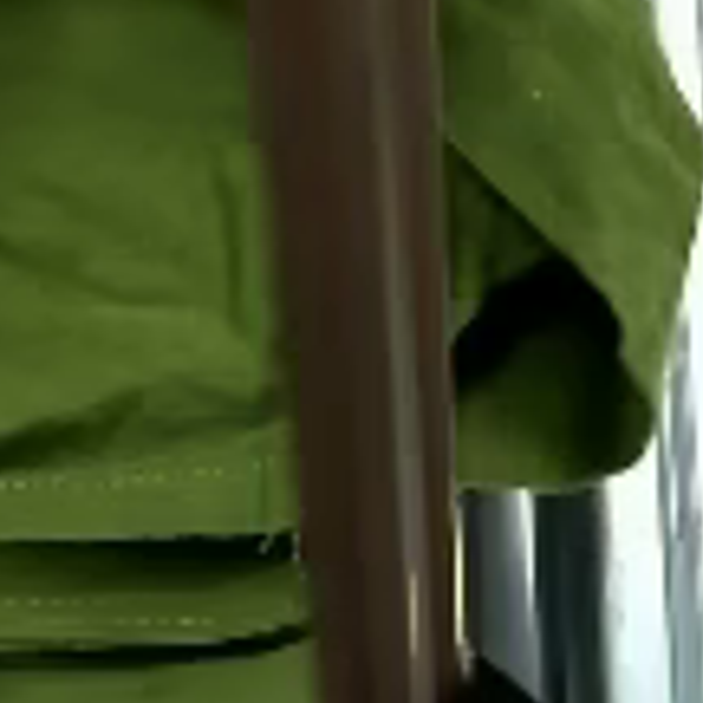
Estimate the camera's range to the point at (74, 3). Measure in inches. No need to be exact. 10 in.
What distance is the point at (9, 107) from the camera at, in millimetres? 237 mm.
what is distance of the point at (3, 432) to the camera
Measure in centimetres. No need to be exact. 22 cm.
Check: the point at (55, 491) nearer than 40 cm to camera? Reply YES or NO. YES.
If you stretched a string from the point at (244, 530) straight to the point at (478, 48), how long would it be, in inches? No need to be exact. 3 in.
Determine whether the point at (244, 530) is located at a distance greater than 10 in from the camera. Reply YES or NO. NO.
